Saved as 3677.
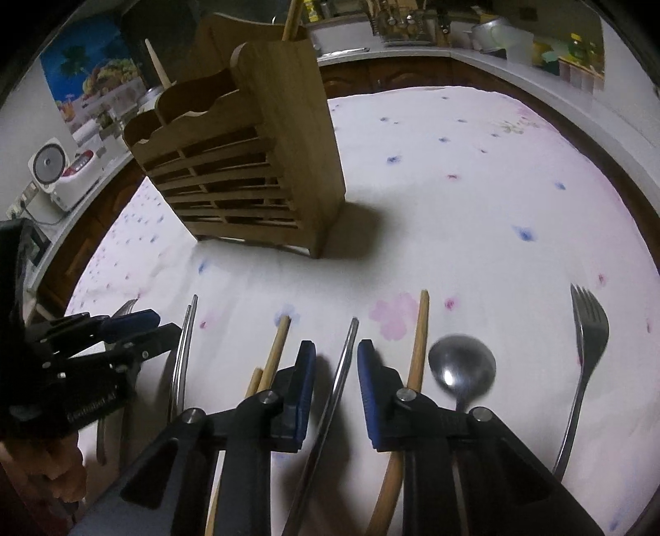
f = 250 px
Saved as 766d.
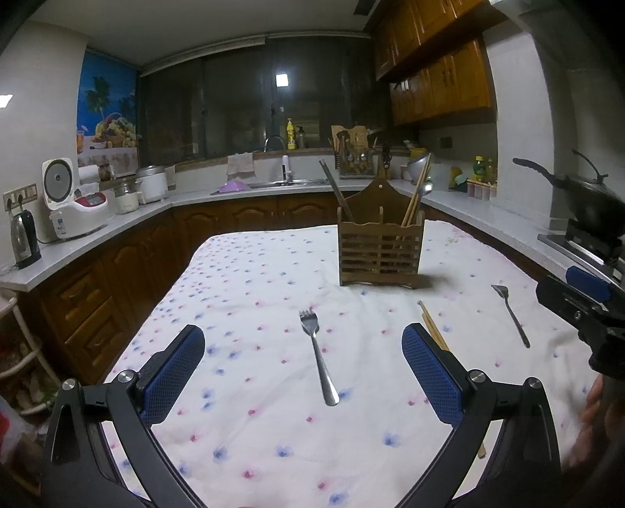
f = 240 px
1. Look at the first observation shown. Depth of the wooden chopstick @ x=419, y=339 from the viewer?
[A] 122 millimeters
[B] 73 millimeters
[A] 122 millimeters
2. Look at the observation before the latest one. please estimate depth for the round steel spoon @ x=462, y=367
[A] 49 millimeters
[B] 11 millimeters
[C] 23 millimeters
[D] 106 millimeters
[D] 106 millimeters
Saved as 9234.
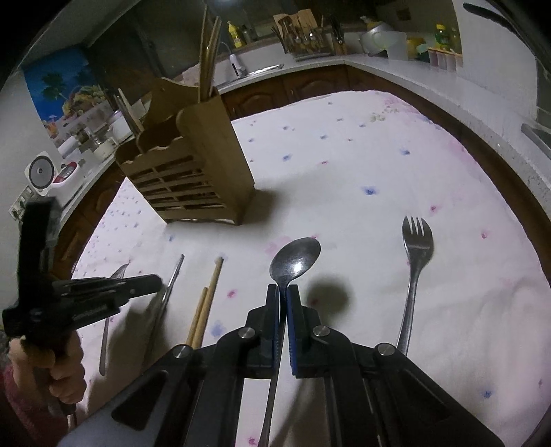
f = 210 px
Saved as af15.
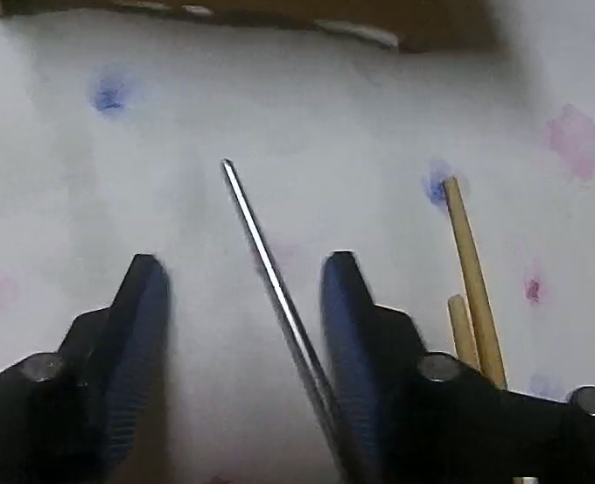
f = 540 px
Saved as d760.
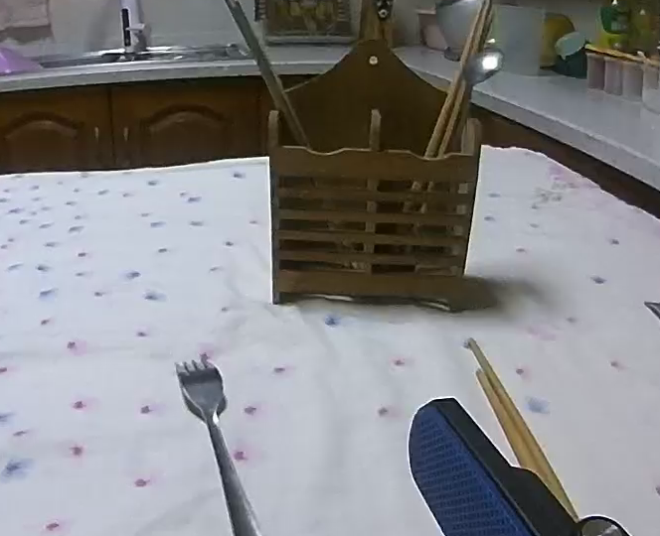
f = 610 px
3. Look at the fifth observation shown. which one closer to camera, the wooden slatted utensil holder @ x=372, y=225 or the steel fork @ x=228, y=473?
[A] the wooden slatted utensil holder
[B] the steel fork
[B] the steel fork
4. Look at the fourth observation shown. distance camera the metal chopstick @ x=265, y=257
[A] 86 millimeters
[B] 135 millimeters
[B] 135 millimeters
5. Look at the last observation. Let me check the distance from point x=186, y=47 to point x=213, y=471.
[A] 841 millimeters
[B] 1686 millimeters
[B] 1686 millimeters
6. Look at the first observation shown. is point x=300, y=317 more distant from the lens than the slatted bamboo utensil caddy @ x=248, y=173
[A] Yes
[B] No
[A] Yes
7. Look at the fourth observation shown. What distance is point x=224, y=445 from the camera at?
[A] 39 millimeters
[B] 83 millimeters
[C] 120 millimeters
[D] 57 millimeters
[C] 120 millimeters
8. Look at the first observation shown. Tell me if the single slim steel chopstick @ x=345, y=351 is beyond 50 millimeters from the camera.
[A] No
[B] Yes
[B] Yes
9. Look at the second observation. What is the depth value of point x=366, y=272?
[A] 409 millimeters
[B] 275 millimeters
[A] 409 millimeters
